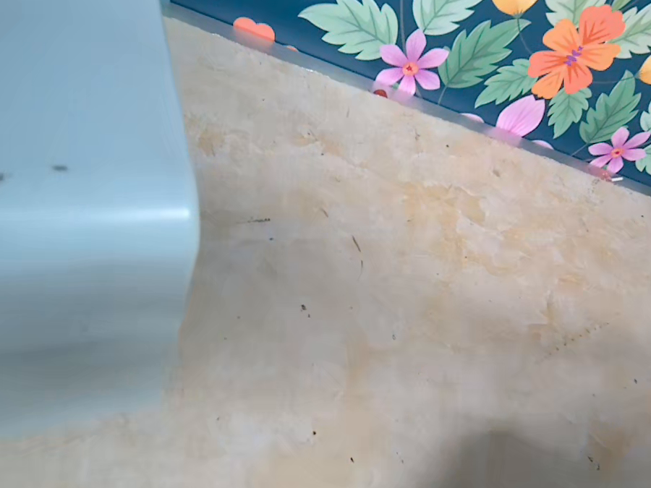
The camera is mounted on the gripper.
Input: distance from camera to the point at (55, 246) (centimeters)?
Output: 10.6
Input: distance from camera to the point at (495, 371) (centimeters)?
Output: 32.2
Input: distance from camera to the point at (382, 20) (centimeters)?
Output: 40.4
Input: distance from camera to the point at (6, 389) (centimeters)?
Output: 16.3
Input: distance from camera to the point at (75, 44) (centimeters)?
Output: 11.8
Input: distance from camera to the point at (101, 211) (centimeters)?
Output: 10.6
